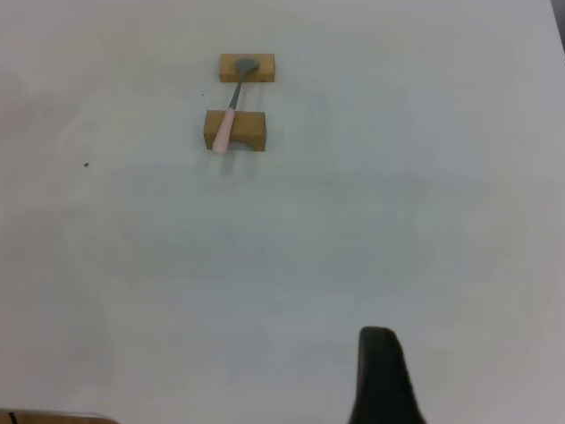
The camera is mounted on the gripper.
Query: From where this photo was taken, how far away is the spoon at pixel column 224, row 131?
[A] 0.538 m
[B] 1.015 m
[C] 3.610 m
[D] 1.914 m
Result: [A] 0.538 m
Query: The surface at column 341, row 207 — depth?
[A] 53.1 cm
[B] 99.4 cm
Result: [A] 53.1 cm
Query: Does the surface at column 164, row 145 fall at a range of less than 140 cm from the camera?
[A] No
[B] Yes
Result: [B] Yes
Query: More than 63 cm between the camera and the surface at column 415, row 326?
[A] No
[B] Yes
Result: [A] No
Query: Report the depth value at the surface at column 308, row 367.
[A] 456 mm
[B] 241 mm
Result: [A] 456 mm
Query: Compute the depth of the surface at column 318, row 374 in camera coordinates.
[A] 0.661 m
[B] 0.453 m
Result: [B] 0.453 m
